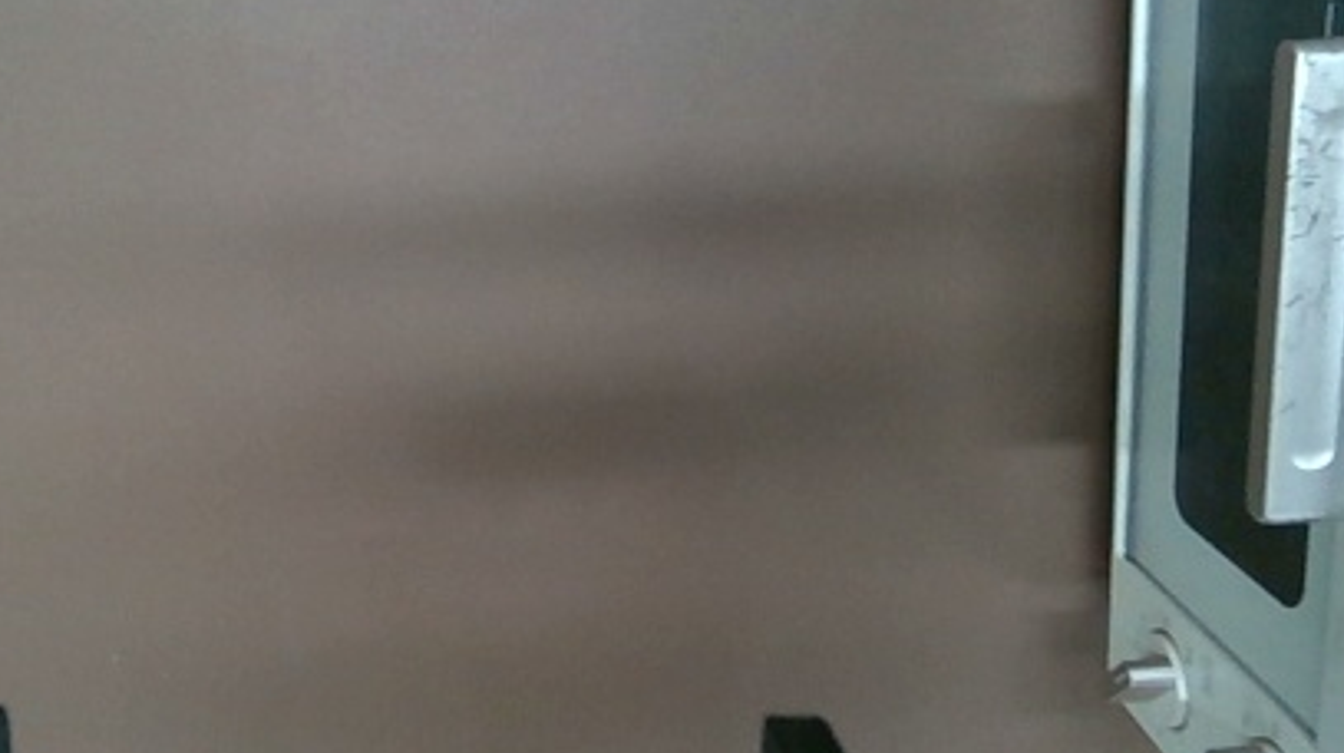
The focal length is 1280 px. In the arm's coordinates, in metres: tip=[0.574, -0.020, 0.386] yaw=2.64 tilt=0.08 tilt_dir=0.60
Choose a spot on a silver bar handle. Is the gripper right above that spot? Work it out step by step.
Silver bar handle: at (1339, 87)
Going straight down, the gripper lands at: (502, 225)
Error right in the image ≈ 0.225 m
Error up in the image ≈ 0.064 m
Image right, in the arm's axes = (cos(yaw), sin(yaw)) = (cos(2.64), sin(2.64)) = (-0.877, 0.481)
Image up, in the arm's axes = (-sin(yaw), cos(yaw)) = (-0.481, -0.877)
Move = error right · image right + error up · image up = 0.225 · (-0.877, 0.481) + 0.064 · (-0.481, -0.877) = (-0.228, 0.052) m
Goal = tip + move = (0.574, -0.020) + (-0.228, 0.052) = (0.346, 0.032) m
Length of the move = √((-0.228)² + 0.052²) = 0.234 m
Lined up (within 0.02 m)? 0.234 ≥ 0.02, so no
